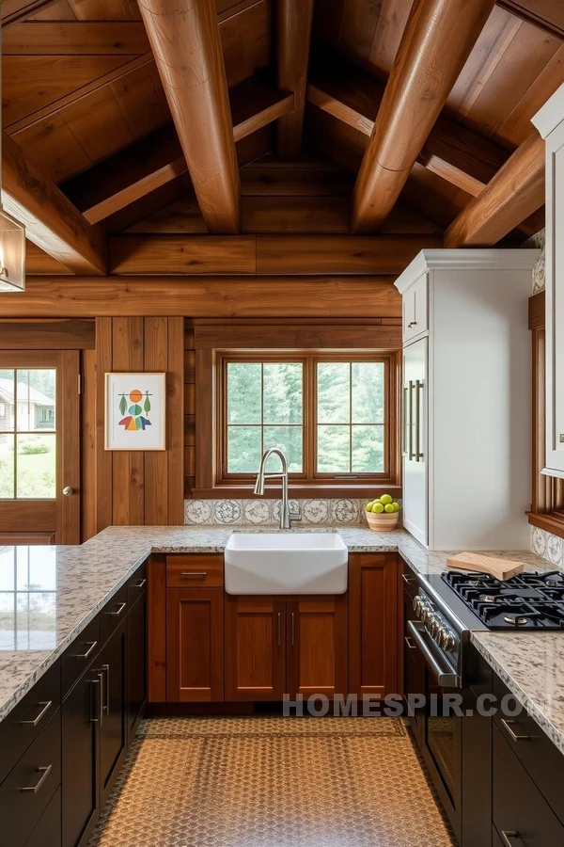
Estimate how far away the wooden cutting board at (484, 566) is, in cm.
246.7
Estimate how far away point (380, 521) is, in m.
3.385
